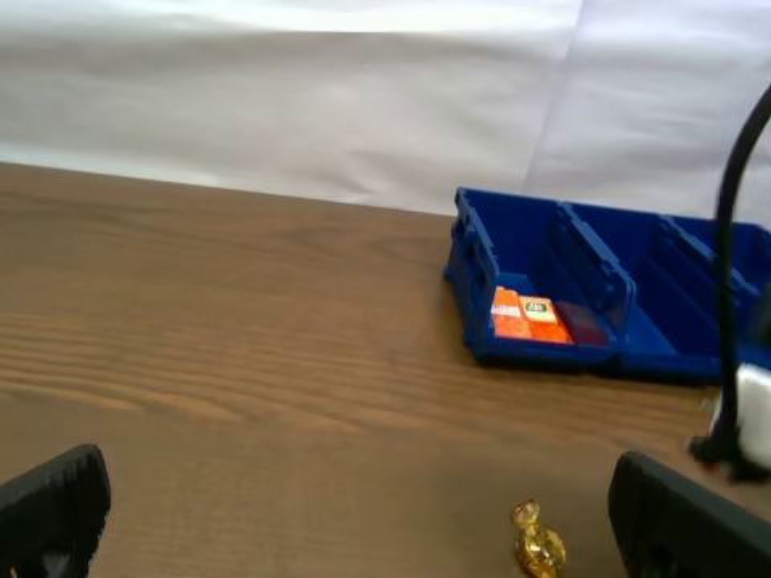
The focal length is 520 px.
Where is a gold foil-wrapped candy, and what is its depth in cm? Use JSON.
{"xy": [540, 545], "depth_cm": 26.3}
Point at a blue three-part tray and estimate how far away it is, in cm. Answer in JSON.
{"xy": [614, 262], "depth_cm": 37.5}
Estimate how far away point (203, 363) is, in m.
0.359
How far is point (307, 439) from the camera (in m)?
0.315
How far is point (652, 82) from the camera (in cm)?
52.5
